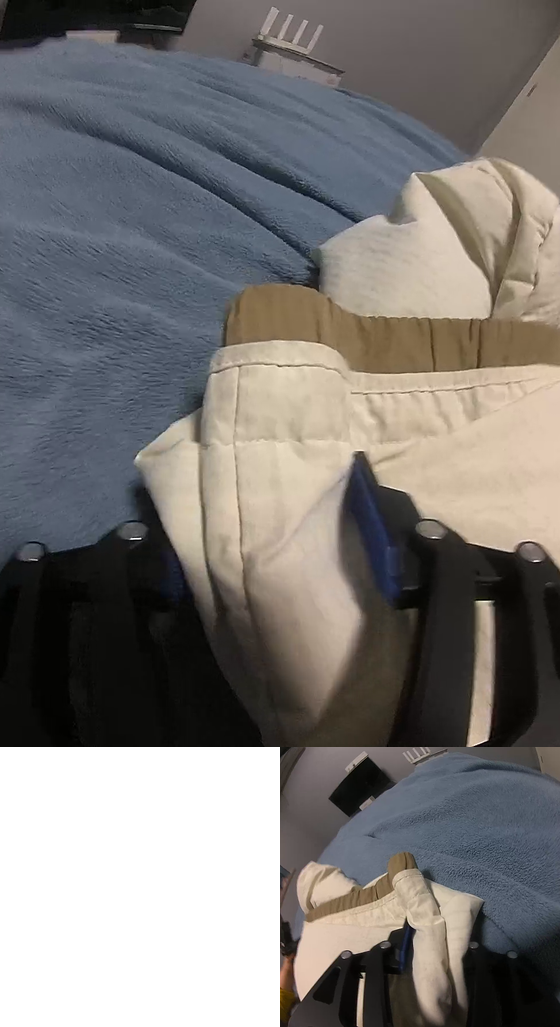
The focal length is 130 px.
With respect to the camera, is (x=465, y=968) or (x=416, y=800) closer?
(x=465, y=968)

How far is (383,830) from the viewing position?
0.264 metres

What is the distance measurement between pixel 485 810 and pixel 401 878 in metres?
0.121

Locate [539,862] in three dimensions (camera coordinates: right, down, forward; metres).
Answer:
(0.094, -0.020, 0.071)

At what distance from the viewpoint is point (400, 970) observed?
0.066 meters

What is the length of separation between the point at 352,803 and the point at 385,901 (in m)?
1.739

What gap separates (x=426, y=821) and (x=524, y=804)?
137 mm

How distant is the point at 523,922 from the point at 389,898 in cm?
12.3

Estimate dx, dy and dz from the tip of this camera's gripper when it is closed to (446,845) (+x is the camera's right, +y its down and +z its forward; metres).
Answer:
(0.018, -0.083, 0.012)

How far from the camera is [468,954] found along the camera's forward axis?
7.2 cm

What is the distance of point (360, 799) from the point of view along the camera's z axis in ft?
4.064

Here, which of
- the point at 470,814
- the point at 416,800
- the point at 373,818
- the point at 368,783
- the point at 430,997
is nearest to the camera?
the point at 430,997

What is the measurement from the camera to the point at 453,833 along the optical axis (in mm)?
140

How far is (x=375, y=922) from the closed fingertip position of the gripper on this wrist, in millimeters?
62

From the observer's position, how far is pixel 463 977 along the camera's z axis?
0.065 metres

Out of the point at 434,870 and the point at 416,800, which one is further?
the point at 416,800

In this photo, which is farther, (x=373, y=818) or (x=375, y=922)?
(x=373, y=818)

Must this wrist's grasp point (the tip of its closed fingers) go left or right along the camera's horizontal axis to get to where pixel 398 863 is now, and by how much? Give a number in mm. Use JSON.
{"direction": "left", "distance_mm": 30}

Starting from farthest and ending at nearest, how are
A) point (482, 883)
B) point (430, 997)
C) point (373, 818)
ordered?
point (373, 818), point (482, 883), point (430, 997)

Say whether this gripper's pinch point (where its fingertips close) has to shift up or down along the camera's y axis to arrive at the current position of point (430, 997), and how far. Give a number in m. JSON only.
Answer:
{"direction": "down", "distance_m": 0.028}

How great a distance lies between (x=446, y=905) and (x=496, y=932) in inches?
1.76

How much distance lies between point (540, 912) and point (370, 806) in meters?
0.765

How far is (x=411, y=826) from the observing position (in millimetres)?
202

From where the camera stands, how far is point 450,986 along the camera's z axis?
6.5 cm

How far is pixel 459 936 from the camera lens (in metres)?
0.080

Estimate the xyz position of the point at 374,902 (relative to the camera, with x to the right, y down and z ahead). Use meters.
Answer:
(-0.051, 0.017, 0.143)

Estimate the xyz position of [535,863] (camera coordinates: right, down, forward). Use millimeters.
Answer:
(90, -19, 74)
